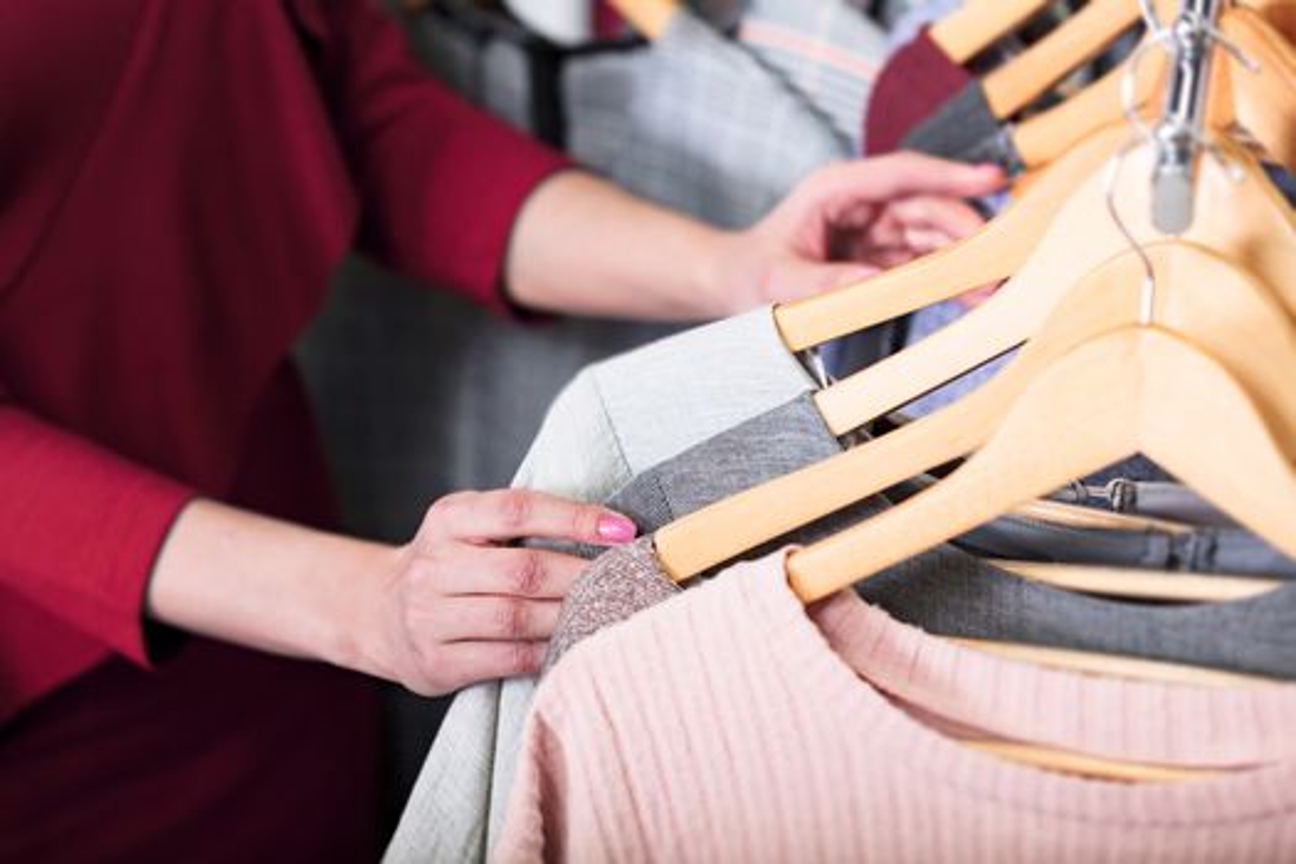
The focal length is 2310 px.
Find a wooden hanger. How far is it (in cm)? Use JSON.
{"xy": [1067, 262], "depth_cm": 133.1}
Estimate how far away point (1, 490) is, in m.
1.663
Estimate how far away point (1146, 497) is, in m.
1.393
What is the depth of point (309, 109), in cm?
191.2
